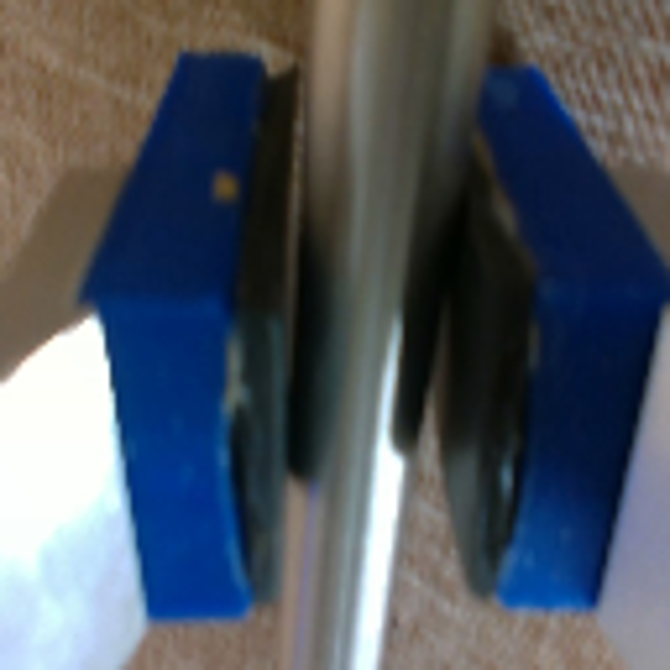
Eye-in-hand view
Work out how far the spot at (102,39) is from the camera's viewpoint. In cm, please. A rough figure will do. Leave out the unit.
22

